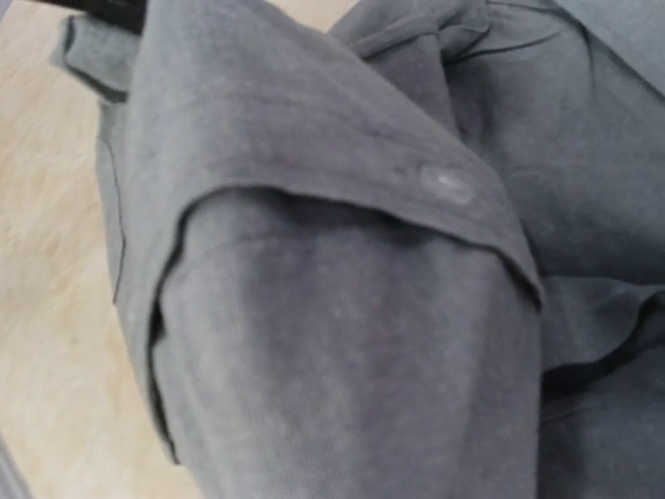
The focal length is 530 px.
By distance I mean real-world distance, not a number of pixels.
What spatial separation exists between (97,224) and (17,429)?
159 mm

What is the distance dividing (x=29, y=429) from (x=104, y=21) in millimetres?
298

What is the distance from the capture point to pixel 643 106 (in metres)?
0.178

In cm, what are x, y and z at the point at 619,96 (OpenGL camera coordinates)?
(11.2, 5.9, -18.3)

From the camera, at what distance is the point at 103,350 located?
30.2 cm

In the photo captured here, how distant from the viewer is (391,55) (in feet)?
0.672

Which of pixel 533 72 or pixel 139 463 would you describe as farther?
pixel 139 463

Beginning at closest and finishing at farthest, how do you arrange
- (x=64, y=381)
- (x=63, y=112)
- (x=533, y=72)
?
(x=533, y=72) → (x=64, y=381) → (x=63, y=112)

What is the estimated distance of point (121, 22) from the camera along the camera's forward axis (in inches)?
5.61

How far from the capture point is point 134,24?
5.59 inches

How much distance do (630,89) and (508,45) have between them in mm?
55

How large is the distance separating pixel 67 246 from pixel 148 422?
0.150m

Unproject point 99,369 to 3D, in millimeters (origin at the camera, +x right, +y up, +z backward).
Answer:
(-137, -72, -300)

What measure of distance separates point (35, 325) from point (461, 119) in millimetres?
315

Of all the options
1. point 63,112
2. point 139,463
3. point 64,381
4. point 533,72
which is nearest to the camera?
point 533,72

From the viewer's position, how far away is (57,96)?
41.7cm

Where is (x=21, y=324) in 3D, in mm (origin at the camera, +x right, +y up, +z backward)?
(-227, -55, -358)

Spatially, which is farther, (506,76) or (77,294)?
(77,294)

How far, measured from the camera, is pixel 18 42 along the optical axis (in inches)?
19.96

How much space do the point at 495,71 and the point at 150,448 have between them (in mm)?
250

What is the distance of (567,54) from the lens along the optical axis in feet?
0.648

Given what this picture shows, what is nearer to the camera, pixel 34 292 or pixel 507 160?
pixel 507 160

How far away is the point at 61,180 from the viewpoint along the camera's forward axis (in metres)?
0.375
